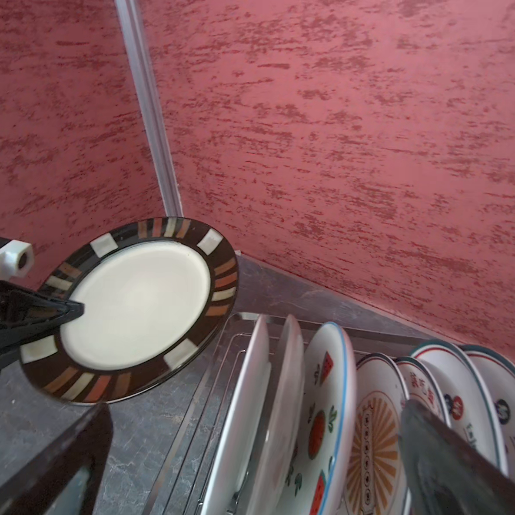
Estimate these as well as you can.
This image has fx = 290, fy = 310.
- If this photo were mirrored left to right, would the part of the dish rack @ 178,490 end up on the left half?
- no
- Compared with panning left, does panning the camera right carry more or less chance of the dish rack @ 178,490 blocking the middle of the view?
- less
